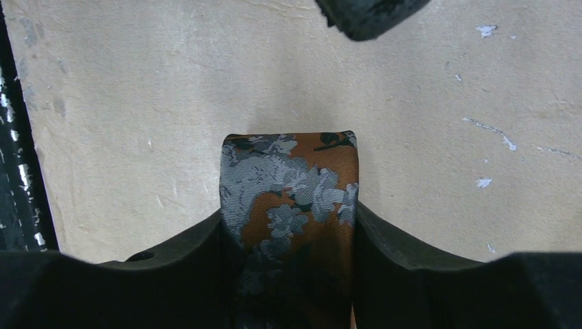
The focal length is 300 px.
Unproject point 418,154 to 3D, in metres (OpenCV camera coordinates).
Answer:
(0.060, -0.007, 0.145)

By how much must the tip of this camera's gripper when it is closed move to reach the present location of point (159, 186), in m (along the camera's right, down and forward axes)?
(-0.070, -0.007, 0.006)

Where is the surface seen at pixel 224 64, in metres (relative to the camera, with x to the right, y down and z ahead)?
(-0.034, -0.050, 0.141)

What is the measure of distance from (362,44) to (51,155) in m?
0.168

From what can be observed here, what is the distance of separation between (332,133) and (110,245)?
0.139 m

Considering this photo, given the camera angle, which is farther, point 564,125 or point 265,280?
point 564,125

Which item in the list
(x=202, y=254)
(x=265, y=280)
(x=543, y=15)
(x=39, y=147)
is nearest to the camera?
(x=202, y=254)

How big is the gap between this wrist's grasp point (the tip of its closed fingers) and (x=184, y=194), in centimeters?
5.8

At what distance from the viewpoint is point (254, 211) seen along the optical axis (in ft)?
0.338

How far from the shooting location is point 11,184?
0.514ft

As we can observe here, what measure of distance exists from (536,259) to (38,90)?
20.1 cm

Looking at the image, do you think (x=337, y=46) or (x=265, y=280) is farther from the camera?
(x=337, y=46)

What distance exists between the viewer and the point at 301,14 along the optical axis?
0.134 m

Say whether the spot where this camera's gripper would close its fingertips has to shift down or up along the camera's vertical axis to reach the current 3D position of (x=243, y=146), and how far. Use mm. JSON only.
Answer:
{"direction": "up", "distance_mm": 24}

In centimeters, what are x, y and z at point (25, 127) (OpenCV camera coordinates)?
(-14.0, -2.2, 15.2)

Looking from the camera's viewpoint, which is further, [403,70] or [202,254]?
[403,70]

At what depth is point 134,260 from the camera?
0.070 metres

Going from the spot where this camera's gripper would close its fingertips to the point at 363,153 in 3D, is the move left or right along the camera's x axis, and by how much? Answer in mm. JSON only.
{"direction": "right", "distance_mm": 34}

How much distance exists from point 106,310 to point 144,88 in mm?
128

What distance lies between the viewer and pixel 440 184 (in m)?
0.148

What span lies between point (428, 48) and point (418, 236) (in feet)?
0.302

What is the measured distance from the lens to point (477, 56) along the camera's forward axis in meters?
0.134

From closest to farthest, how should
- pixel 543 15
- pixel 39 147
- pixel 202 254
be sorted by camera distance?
pixel 202 254, pixel 543 15, pixel 39 147

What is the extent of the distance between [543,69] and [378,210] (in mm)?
99

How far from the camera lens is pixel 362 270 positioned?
94 mm

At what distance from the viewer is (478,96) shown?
138mm

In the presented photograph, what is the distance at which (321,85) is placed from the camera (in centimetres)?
14.1
